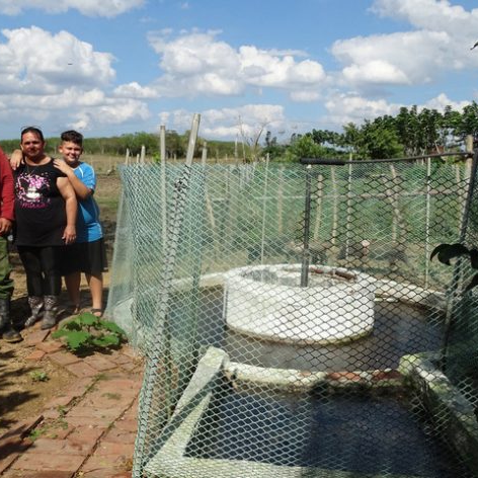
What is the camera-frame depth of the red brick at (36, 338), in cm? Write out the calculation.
Edges: (25, 346), (49, 330)
Real size across the view: about 24.8 cm
Size in pixels = sqrt((49 - 25)^2 + (346 - 330)^2) = 29 px
Focal length: about 550 px
Depth = focal length * real size / size in pixels = 550 * 24.8 / 29 = 470.3 cm
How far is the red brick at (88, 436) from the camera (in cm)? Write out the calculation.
Edges: (68, 435), (102, 434)
Real size across the view: about 19.6 cm
Size in pixels = sqrt((102 - 68)^2 + (435 - 434)^2) = 34 px
Depth = focal length * real size / size in pixels = 550 * 19.6 / 34 = 317.1 cm
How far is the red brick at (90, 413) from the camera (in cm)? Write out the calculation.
Edges: (68, 412), (120, 413)
Real size across the view: about 33.7 cm
Size in pixels = sqrt((120 - 68)^2 + (413 - 412)^2) = 52 px
Depth = focal length * real size / size in pixels = 550 * 33.7 / 52 = 356.4 cm
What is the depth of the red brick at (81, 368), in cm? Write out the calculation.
Edges: (65, 366), (98, 374)
Real size across the view: about 26.2 cm
Size in pixels = sqrt((98 - 65)^2 + (374 - 366)^2) = 34 px
Depth = focal length * real size / size in pixels = 550 * 26.2 / 34 = 423.8 cm
